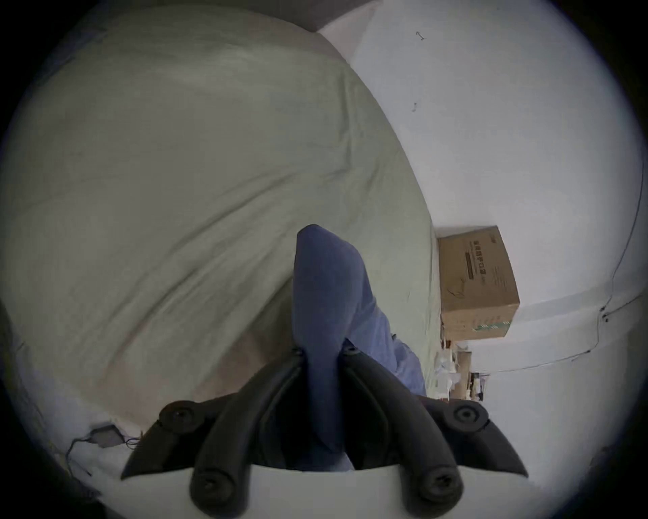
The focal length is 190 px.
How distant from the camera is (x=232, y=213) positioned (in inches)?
5.26

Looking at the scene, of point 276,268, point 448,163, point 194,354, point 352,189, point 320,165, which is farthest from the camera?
point 448,163

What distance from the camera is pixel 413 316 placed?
0.460m

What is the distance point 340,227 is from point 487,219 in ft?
4.453

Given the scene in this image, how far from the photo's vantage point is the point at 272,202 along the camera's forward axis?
0.167 metres

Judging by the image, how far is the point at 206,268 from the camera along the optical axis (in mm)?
111

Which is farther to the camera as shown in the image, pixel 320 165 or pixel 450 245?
pixel 450 245

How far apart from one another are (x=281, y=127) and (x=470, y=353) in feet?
7.611

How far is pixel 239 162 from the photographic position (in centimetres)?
14.3

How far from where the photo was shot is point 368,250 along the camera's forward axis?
0.985 feet

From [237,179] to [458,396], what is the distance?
2.253m

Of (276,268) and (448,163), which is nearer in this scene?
(276,268)

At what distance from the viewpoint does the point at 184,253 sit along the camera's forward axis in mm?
102

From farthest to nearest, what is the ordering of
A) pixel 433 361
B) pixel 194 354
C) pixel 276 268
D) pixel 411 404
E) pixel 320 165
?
pixel 433 361
pixel 320 165
pixel 276 268
pixel 194 354
pixel 411 404

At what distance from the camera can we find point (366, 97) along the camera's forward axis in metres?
0.567

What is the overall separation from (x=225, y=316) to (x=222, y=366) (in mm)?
35

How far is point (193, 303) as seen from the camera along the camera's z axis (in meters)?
0.100

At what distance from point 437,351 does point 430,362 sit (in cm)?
20.9

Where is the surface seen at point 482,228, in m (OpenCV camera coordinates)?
(1.142, -0.228, 1.073)

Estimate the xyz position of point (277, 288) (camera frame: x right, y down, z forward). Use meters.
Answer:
(-0.039, 0.023, 0.156)

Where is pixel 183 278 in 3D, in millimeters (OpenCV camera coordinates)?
(-87, 11, 98)

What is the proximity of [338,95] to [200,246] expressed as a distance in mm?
470

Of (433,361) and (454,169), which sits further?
(454,169)
